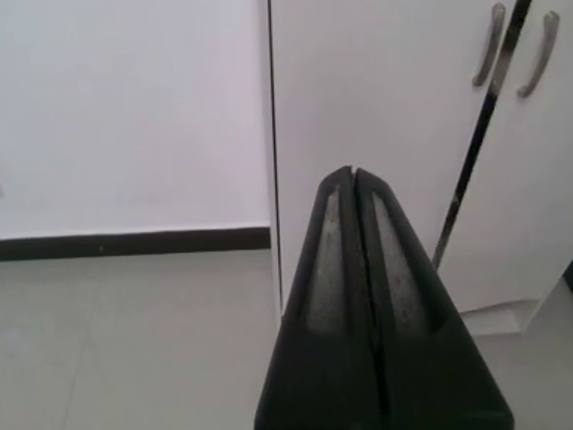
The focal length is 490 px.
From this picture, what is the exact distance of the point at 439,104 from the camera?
0.625 meters

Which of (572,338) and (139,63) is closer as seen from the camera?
(139,63)

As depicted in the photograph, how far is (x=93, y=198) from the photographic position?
3.803 ft

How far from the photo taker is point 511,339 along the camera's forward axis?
1.132 metres

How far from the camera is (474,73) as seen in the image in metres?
0.593

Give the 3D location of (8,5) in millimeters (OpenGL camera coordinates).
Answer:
(-465, 352, -829)

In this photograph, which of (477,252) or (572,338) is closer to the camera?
(477,252)

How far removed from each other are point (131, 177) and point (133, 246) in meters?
0.221

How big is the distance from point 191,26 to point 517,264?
75.3 centimetres

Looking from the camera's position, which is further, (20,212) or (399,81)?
(20,212)

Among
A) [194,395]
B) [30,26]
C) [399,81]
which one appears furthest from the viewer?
[194,395]

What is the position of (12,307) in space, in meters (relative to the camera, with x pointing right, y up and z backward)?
(-0.654, -0.220, -1.202)

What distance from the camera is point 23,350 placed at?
1133 mm

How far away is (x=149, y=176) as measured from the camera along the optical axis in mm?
1116

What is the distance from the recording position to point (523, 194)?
2.530 feet

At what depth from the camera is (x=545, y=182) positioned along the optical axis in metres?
0.754

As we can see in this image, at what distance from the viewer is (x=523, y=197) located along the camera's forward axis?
777 mm

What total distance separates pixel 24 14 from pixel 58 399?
76.7 centimetres

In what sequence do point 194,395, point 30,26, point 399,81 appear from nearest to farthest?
1. point 399,81
2. point 30,26
3. point 194,395

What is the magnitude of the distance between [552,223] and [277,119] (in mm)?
544

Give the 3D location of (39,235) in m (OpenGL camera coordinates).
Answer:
(-0.611, -0.050, -1.240)

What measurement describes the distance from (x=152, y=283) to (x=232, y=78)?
1.878ft

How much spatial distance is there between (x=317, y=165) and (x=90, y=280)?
2.642 feet
